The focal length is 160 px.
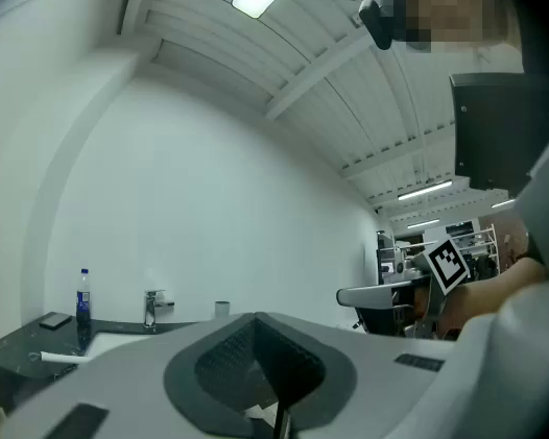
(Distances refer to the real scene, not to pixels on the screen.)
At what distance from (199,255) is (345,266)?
7.338 feet

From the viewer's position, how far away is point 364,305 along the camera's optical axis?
181 millimetres

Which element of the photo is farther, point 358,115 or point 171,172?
point 358,115

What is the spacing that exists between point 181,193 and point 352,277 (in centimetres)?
275.5

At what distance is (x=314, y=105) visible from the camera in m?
1.889

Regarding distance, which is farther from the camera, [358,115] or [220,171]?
[358,115]

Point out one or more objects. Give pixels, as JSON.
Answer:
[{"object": "brush", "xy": [56, 357]}]

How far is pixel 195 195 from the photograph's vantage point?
1039 millimetres

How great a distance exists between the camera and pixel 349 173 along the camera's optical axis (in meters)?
3.103

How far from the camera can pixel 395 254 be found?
3.424 meters

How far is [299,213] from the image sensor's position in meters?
1.817

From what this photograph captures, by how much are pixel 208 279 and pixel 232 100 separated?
1886 mm

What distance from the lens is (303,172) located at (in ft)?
6.922

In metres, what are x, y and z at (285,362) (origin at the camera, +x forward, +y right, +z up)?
(0.065, 0.008, -0.075)

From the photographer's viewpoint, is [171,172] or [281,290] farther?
[281,290]

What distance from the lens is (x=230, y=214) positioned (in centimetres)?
119.9

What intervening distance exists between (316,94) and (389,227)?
5155 millimetres

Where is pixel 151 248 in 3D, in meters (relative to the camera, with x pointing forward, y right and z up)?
(0.759, -0.724, -0.163)
